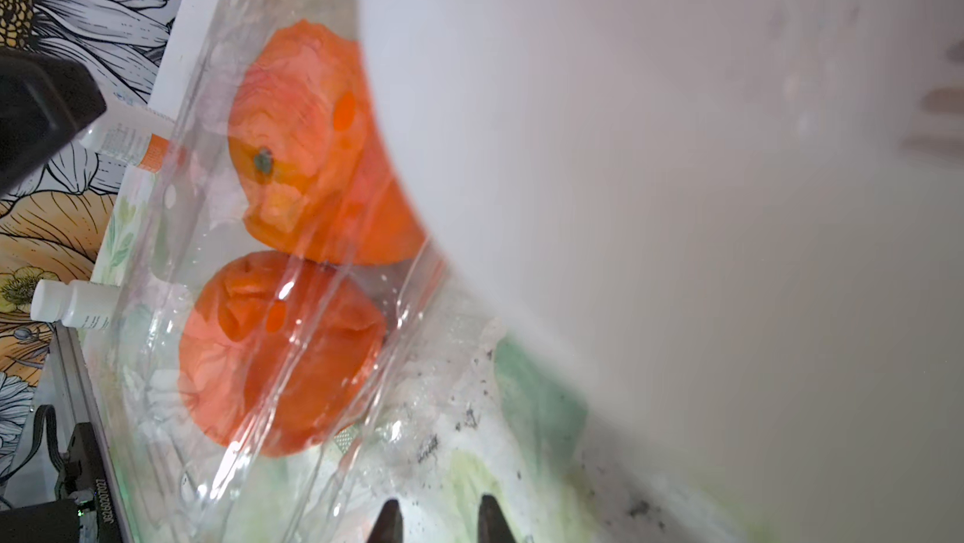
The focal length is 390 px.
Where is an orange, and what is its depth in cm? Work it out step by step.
Pixel: (327, 205)
Edge pixels: (268, 42), (346, 263)
Apparent size = sqrt((346 - 268)^2 + (263 - 42)^2) = 234 px
Actual size ≈ 8.3 cm
Distance = focal length * actual size / apparent size = 390 * 8.3 / 234 = 13.8 cm
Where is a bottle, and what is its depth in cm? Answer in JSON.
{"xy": [79, 302], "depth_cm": 29.9}
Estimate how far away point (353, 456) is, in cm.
16.6
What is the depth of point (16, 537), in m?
0.270
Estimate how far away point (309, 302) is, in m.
0.137
